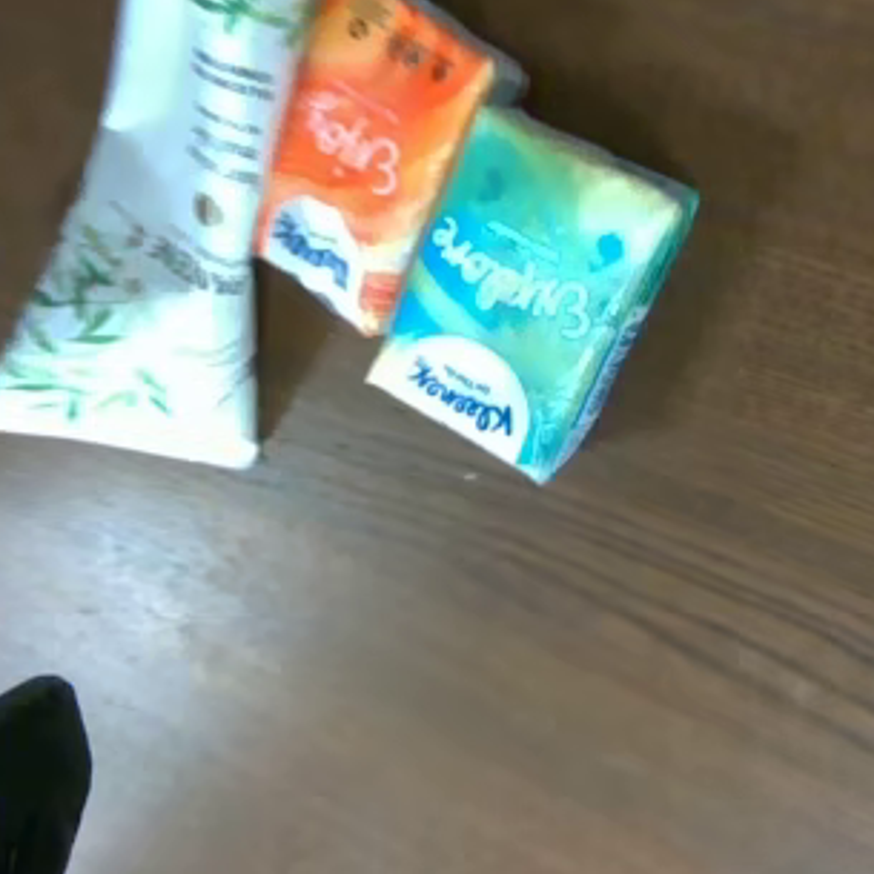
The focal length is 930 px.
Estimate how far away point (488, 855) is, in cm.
28.4
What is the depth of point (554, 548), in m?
0.25
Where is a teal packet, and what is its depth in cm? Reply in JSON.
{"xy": [560, 224], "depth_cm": 20.4}
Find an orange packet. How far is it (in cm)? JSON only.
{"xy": [394, 81], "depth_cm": 21.6}
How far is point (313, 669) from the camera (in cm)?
29.5
